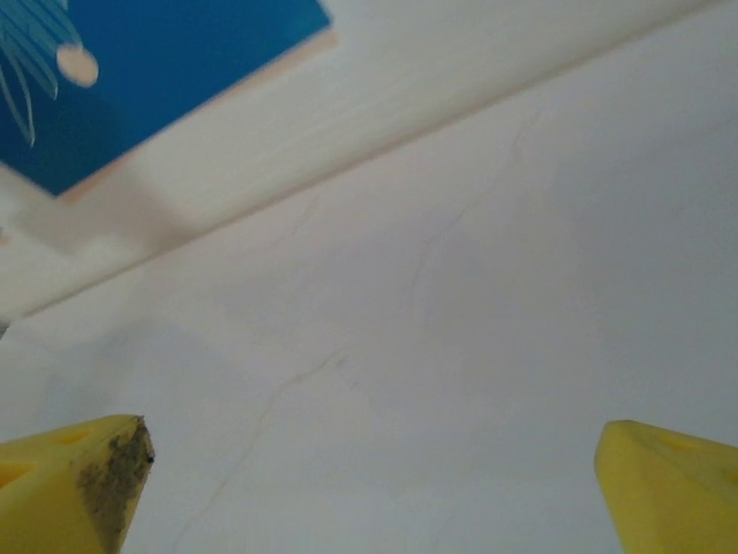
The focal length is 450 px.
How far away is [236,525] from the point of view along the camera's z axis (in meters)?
0.321

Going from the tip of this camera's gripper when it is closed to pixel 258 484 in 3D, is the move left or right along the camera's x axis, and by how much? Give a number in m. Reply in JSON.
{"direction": "left", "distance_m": 0.081}

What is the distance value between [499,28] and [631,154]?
15.7cm

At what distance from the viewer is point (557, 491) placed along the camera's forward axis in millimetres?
232

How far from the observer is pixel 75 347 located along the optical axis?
23.55 inches

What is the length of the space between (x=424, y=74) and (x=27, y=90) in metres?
0.383

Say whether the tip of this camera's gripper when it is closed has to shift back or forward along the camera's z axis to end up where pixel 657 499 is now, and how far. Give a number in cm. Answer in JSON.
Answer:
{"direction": "back", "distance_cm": 1.8}

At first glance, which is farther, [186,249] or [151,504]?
[186,249]

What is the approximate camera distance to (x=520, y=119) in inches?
15.17

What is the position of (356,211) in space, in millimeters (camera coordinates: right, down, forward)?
(-9, -63, 436)

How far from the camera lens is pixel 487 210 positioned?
353 mm

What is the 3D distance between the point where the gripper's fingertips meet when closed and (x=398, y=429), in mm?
214

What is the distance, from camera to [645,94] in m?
0.333

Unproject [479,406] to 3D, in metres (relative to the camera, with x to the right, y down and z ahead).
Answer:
(0.069, 0.079, 0.276)

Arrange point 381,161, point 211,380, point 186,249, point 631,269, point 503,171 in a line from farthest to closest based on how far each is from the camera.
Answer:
point 186,249, point 381,161, point 211,380, point 503,171, point 631,269

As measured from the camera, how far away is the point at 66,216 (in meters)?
0.578

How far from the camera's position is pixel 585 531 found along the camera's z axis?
0.217 metres

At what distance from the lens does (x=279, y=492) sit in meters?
0.318

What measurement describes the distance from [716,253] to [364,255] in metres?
0.246

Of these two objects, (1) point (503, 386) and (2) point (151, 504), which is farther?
(2) point (151, 504)

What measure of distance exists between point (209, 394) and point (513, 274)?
28.5cm

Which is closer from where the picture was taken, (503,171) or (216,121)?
(503,171)

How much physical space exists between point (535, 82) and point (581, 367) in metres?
0.282

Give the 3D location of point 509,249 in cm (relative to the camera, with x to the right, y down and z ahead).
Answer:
(10.2, -1.9, 32.5)

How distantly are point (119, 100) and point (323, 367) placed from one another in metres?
0.333

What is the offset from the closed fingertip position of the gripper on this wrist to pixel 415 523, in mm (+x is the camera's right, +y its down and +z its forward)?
(27, 108, 166)

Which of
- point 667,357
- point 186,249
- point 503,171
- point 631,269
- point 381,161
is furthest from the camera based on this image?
point 186,249
